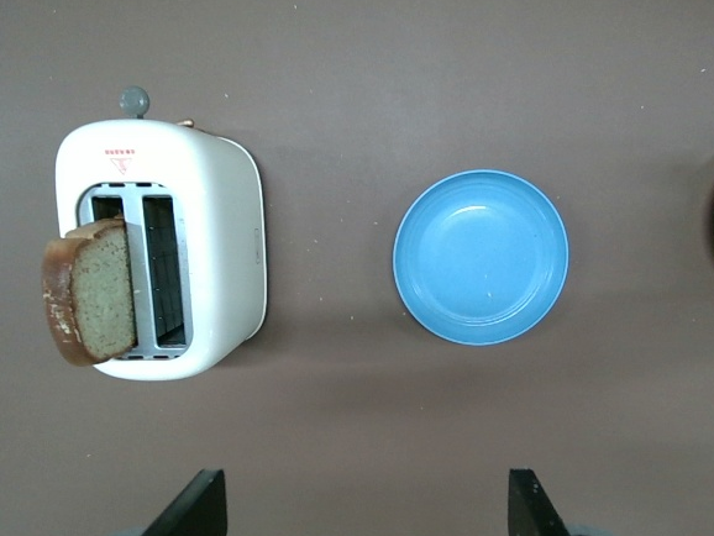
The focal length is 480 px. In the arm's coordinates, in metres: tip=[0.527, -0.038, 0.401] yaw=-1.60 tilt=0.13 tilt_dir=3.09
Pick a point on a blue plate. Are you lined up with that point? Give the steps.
Blue plate: pixel (482, 243)
Where the gripper would land: (391, 276)
Gap right in the picture ~ 0.106 m
Gap up in the picture ~ 0.036 m
Picture right, in the arm's axes = (cos(yaw), sin(yaw)) = (cos(-1.60), sin(-1.60)) = (-0.029, -1.000)
Picture up, in the arm's axes = (-sin(yaw), cos(yaw)) = (1.000, -0.029)
Move = gap right * picture right + gap up * picture up = 0.106 * (-0.029, -1.000) + 0.036 * (1.000, -0.029) = (0.033, -0.107) m
Target = tip + move = (0.527, -0.038) + (0.033, -0.107) = (0.560, -0.145) m
Length of the move = sqrt(0.033**2 + (-0.107)**2) = 0.112 m
Lined up (within 0.02 m)? 0.112 >= 0.02, so no
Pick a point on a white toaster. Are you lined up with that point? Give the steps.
White toaster: pixel (182, 184)
Where the gripper would land: (391, 276)
Gap right in the picture ~ -0.164 m
Gap up in the picture ~ 0.105 m
Picture right, in the arm's axes = (cos(yaw), sin(yaw)) = (cos(-1.60), sin(-1.60)) = (-0.029, -1.000)
Picture up, in the arm's axes = (-sin(yaw), cos(yaw)) = (1.000, -0.029)
Move = gap right * picture right + gap up * picture up = -0.164 * (-0.029, -1.000) + 0.105 * (1.000, -0.029) = (0.110, 0.161) m
Target = tip + move = (0.527, -0.038) + (0.110, 0.161) = (0.637, 0.123) m
Length of the move = sqrt(0.110**2 + 0.161**2) = 0.195 m
Lined up (within 0.02 m)? 0.195 >= 0.02, so no
